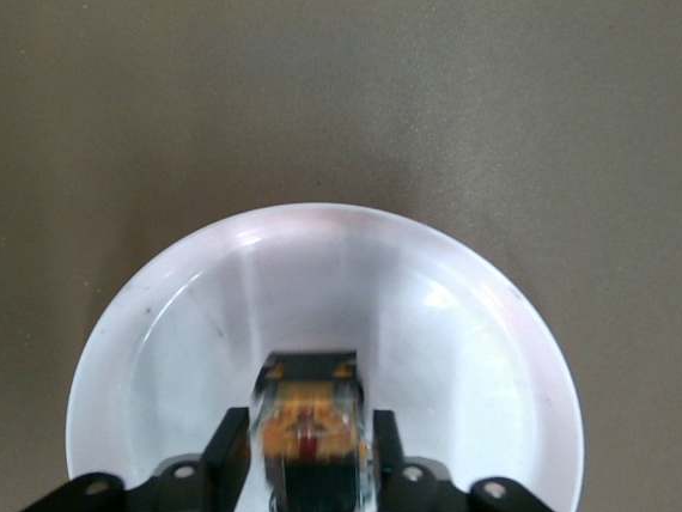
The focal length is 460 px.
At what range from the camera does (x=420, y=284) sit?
6.42 inches

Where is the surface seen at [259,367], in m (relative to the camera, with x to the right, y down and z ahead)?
(-0.031, 0.042, 0.173)

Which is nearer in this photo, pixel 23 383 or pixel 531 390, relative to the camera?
pixel 531 390

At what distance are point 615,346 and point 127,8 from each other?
21.5cm

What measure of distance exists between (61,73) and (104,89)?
0.017 metres

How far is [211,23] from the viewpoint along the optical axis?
0.163 meters

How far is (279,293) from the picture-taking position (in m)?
0.168

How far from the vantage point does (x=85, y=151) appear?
0.560ft

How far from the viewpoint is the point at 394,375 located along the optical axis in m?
0.171

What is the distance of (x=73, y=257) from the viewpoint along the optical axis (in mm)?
176

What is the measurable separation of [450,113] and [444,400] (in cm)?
10.4

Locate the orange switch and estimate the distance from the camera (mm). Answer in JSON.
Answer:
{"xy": [309, 428], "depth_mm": 143}

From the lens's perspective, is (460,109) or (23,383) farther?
(23,383)

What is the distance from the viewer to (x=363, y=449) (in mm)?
148

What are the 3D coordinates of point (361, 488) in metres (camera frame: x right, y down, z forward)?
(0.007, 0.075, 0.146)

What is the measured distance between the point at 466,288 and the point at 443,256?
14 millimetres

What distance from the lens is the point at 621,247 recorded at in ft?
0.545
